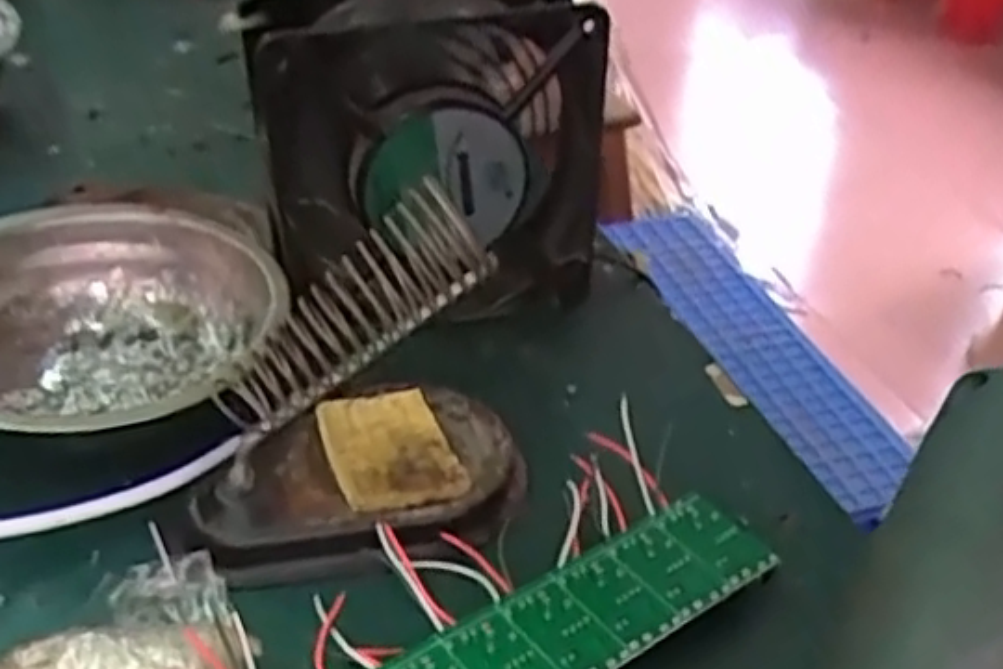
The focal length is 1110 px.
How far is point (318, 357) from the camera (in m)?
0.289
